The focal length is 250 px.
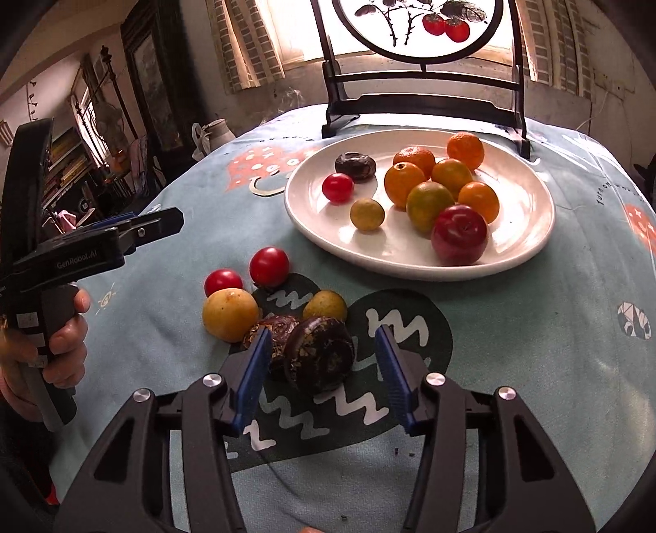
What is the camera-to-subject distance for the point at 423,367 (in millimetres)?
89

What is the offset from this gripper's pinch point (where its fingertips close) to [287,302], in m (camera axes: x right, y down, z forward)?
(-0.029, -0.011, 0.052)

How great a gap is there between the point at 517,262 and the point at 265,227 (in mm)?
220

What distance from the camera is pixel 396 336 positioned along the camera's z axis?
0.141 m

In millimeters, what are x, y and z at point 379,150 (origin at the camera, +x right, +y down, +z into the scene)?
(69, -149, 293)

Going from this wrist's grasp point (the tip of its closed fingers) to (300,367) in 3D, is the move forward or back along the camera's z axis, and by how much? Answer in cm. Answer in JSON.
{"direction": "back", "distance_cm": 2.0}

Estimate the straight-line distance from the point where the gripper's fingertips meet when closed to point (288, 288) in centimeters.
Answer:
6.9

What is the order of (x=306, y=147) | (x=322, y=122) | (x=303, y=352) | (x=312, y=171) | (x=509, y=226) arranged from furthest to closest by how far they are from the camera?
1. (x=322, y=122)
2. (x=306, y=147)
3. (x=312, y=171)
4. (x=509, y=226)
5. (x=303, y=352)

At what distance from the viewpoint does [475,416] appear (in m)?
0.061

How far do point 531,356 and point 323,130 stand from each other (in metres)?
0.442

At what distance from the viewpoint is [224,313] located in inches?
5.67

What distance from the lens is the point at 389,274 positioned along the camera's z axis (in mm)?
141

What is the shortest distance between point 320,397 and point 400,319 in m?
0.067

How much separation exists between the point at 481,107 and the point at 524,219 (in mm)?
283

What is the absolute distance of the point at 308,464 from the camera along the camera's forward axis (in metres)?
0.102

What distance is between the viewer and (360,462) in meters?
0.098

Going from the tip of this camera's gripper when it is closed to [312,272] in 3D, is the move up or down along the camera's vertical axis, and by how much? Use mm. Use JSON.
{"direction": "up", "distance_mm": 32}

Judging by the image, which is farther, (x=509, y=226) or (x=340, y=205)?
(x=340, y=205)

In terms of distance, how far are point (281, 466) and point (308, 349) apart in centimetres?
7.0

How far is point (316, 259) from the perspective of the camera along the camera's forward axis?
7.81 inches

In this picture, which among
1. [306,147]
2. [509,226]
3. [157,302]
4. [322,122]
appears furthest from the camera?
[322,122]

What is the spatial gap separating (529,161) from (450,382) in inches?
14.71

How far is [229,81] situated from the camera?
2.970 ft

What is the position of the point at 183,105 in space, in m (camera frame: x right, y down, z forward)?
(-0.837, -0.952, 1.085)

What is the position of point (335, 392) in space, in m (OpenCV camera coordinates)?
(0.006, 0.070, 0.130)

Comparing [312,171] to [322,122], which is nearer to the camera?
[312,171]

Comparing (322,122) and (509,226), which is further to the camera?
(322,122)
